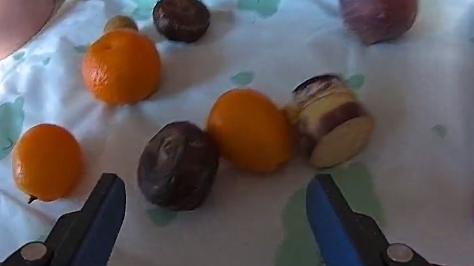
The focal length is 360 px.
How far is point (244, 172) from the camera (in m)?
0.16
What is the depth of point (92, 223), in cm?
8.7
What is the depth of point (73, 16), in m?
0.30
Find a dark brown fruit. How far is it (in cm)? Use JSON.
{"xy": [178, 163], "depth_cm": 13.9}
